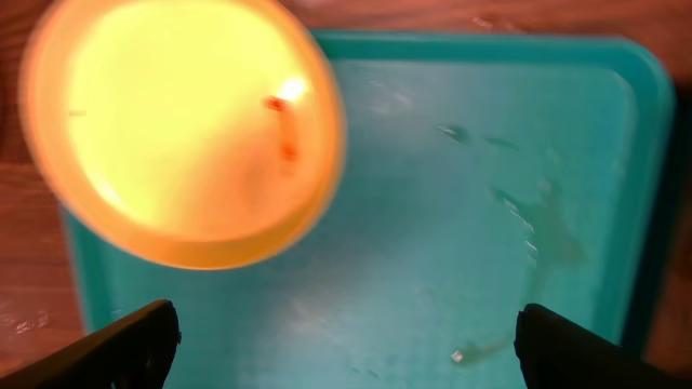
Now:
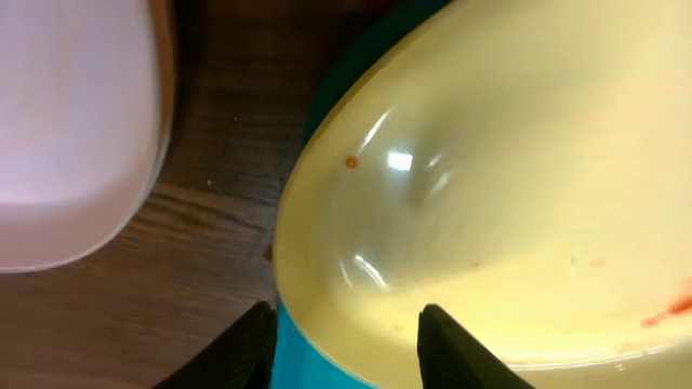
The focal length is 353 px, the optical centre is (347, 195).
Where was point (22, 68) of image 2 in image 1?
out of view
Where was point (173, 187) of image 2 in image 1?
[6, 164]
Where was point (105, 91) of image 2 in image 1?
out of view
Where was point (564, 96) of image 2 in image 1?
[167, 75]
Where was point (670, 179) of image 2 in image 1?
[237, 103]
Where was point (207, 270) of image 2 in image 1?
[34, 222]
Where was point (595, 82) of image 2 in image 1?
[176, 66]
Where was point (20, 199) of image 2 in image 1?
out of view
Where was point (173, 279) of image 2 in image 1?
[14, 235]
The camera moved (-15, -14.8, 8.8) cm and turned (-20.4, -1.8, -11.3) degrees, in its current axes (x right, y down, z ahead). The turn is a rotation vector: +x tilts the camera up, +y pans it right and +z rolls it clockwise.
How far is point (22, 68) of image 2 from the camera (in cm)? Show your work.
Same point in image 1: out of view, so can't triangulate
Depth by eye ≈ 10.9 cm
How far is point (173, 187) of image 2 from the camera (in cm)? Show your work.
Same point in image 1: (6, 164)
Lens distortion: small
With the camera's turn undone = (6, 164) rotated by (20.4, 1.8, 11.3) degrees = (8, -45)
Disparity in y = -45 − 187 = -232 px
Pixels from centre = -45 − 195 = -240 px
Depth = (focal length × move down − pixels from centre × move ahead) / disparity = (353 × (-14.8) − (-240) × 8.8) / (-232) = (-5224.4 − (-2112)) / (-232) = -3112.4 / (-232) = 13.4 cm
